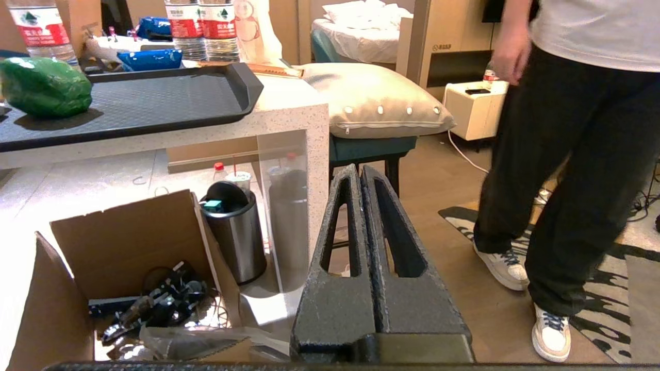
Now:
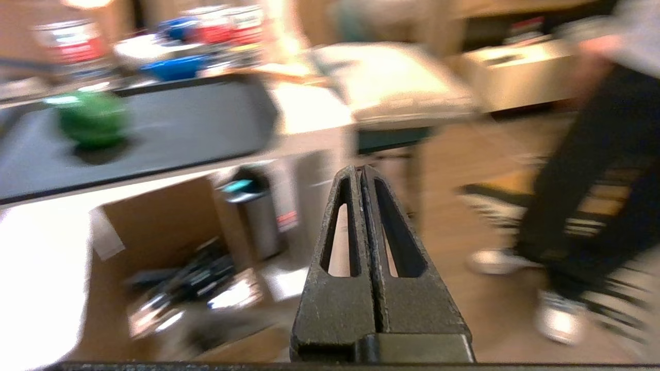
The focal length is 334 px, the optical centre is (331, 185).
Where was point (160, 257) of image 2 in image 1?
[122, 282]
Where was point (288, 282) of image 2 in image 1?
[266, 307]
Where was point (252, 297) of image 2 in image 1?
[224, 325]
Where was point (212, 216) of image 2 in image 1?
[183, 237]
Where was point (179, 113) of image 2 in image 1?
[149, 94]
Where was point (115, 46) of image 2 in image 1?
[86, 41]
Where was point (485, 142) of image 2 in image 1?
[461, 170]
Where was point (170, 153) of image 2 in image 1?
[134, 121]
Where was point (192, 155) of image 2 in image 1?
[159, 122]
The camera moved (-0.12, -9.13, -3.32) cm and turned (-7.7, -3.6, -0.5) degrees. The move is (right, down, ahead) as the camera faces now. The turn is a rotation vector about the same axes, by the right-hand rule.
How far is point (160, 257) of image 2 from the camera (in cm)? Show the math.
Same point in image 1: (122, 282)
Lens distortion: small
Corrected for the turn = (122, 282) rotated by (7.7, 3.6, 0.5) degrees = (155, 231)
Parallax in y = 231 - 257 = -26 px
Pixels from centre = 231 - 185 = 46 px
Depth = (focal length * move down - pixels from centre * move ahead) / parallax = (334 * (-9.13) - 46 * (-3.32)) / (-26) = (-3049.42 - (-152.72)) / (-26) = -2896.7 / (-26) = 111.4 cm
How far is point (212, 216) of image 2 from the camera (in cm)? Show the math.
Same point in image 1: (183, 237)
Lens distortion: small
Corrected for the turn = (183, 237) rotated by (7.7, 3.6, 0.5) degrees = (209, 190)
Parallax in y = 190 - 216 = -26 px
Pixels from centre = 190 - 185 = 5 px
Depth = (focal length * move down - pixels from centre * move ahead) / parallax = (334 * (-9.13) - 5 * (-3.32)) / (-26) = (-3049.42 - (-16.6)) / (-26) = -3032.82 / (-26) = 116.6 cm
